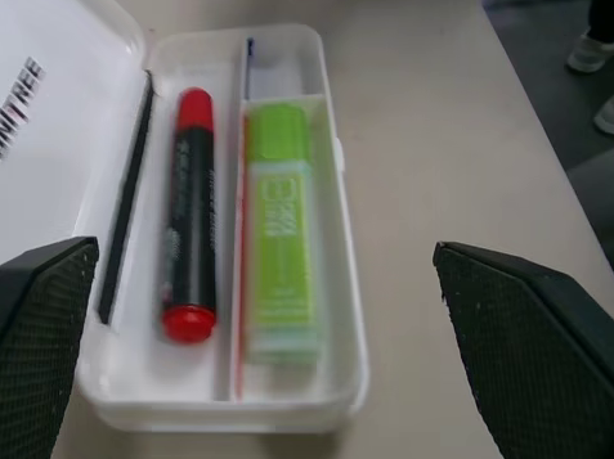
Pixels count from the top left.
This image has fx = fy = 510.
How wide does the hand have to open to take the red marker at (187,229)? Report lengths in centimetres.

1.7 centimetres

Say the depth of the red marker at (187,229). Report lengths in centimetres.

18.2 centimetres

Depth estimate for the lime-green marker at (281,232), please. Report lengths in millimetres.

177 millimetres

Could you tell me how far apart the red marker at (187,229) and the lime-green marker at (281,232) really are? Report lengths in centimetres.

3.3 centimetres

